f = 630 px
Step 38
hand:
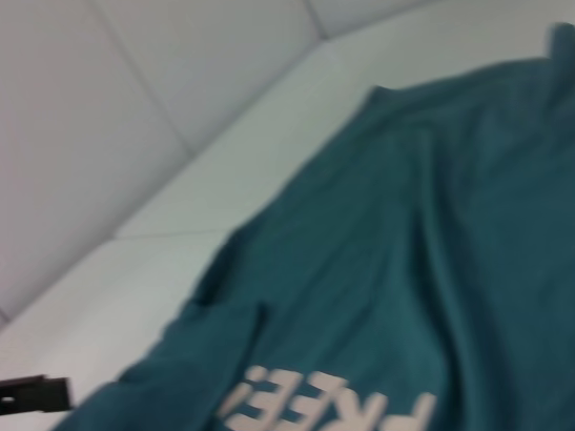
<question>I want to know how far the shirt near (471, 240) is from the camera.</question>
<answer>0.456 m</answer>
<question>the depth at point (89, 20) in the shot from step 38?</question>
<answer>0.966 m</answer>
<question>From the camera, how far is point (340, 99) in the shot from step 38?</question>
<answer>0.910 m</answer>
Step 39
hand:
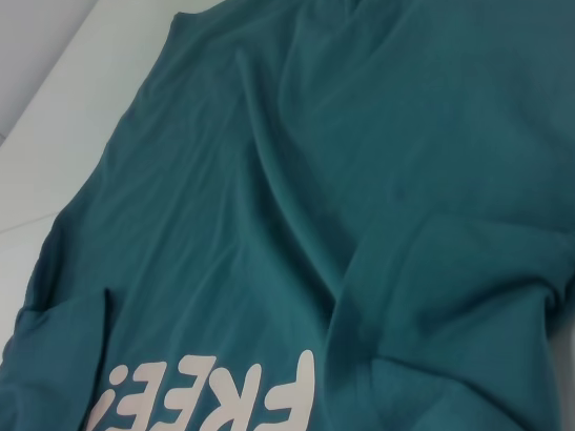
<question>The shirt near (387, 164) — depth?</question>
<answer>0.369 m</answer>
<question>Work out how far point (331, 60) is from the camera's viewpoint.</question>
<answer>0.485 m</answer>
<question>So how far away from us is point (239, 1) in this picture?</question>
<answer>0.672 m</answer>
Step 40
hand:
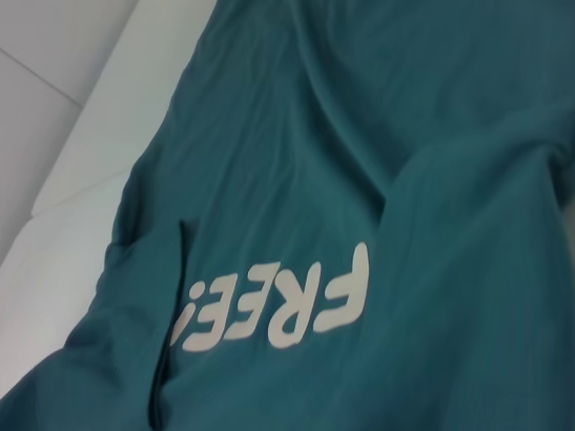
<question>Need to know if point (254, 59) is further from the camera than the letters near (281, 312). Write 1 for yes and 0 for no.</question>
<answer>1</answer>
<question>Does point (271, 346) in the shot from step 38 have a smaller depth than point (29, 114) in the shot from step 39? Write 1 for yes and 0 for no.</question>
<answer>1</answer>
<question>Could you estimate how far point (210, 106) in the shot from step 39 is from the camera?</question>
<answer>0.570 m</answer>
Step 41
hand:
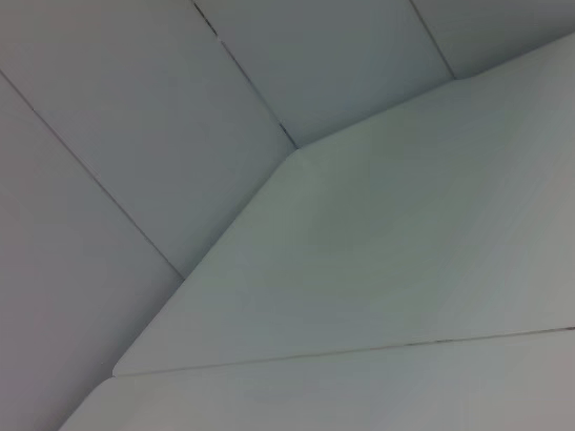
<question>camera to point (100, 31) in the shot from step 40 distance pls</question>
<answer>1.078 m</answer>
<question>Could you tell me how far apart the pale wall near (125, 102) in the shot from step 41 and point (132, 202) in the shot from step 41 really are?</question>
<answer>0.164 m</answer>
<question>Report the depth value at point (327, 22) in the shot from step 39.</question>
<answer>0.526 m</answer>
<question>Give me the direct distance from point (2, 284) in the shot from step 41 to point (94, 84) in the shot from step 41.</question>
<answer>0.338 m</answer>
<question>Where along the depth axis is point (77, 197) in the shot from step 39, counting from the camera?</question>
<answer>0.609 m</answer>
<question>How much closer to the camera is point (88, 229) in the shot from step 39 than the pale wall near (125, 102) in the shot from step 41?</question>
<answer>0.497 m</answer>
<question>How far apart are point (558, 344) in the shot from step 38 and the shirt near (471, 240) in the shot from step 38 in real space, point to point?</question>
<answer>0.137 m</answer>
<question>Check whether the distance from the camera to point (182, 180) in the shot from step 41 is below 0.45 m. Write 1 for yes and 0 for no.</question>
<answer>0</answer>
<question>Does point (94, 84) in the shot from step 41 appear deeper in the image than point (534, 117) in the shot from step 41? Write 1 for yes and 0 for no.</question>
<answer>1</answer>
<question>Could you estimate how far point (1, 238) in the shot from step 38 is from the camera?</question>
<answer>0.906 m</answer>
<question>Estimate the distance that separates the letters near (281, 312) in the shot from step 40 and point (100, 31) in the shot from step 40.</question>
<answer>0.859 m</answer>
